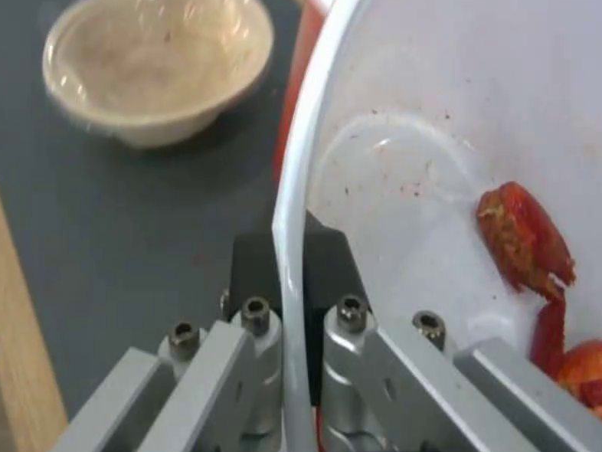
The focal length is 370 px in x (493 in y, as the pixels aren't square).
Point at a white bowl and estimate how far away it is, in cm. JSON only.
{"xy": [159, 50], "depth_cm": 39.3}
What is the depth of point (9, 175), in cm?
32.5
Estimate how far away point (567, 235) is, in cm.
19.1
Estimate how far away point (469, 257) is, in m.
0.19
